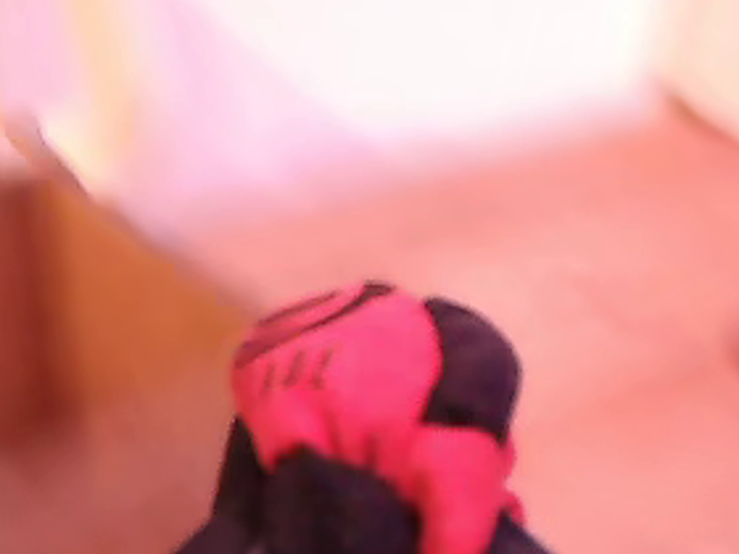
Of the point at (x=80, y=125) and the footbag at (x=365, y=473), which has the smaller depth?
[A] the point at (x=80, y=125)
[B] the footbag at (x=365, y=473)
[B] the footbag at (x=365, y=473)
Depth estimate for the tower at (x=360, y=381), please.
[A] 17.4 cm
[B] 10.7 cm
[B] 10.7 cm
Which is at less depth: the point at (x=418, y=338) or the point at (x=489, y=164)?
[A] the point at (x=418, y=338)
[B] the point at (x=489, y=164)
[A] the point at (x=418, y=338)
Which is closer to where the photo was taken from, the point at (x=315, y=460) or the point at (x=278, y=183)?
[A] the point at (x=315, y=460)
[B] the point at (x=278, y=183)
[A] the point at (x=315, y=460)
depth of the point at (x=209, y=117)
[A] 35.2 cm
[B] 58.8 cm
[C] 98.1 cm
[B] 58.8 cm
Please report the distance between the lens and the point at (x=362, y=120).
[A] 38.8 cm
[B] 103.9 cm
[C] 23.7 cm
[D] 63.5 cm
[D] 63.5 cm
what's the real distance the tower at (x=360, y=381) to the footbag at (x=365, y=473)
0.9 cm.
